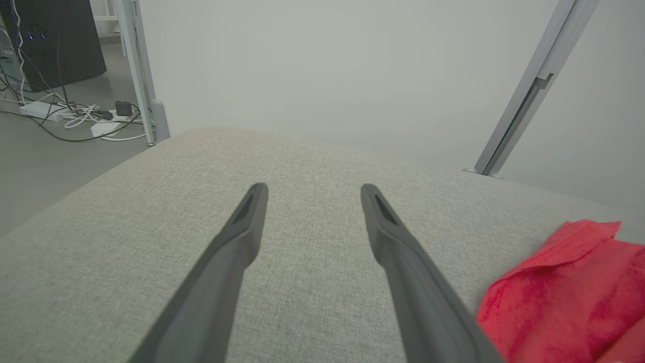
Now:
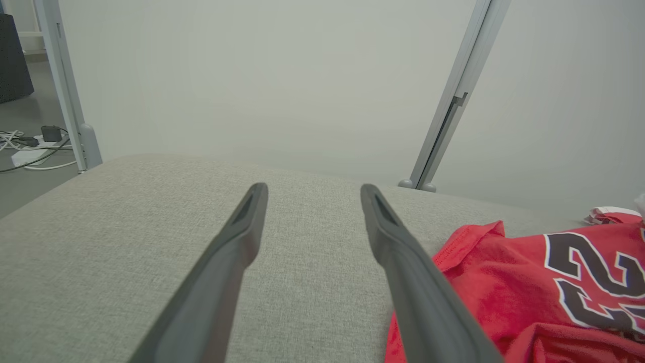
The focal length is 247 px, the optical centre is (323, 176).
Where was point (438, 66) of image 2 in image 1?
[522, 39]
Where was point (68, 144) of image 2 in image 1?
[139, 118]
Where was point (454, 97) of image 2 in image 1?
[537, 78]
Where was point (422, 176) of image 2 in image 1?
[491, 160]
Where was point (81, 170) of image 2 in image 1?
[150, 143]
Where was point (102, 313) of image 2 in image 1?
hidden
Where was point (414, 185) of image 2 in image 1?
[480, 171]
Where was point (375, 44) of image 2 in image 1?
[451, 13]
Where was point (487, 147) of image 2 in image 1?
[571, 134]
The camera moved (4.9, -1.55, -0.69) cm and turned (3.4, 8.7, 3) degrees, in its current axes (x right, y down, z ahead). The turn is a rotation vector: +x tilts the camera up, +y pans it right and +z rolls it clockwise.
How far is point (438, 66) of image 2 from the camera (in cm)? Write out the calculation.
In image 1: (522, 39)
Lens distortion: too large to triangulate
Depth by eye ~ 57.0 cm
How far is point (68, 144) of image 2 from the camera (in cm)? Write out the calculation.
In image 1: (139, 118)
Lens distortion: too large to triangulate
Depth by eye ~ 96.7 cm
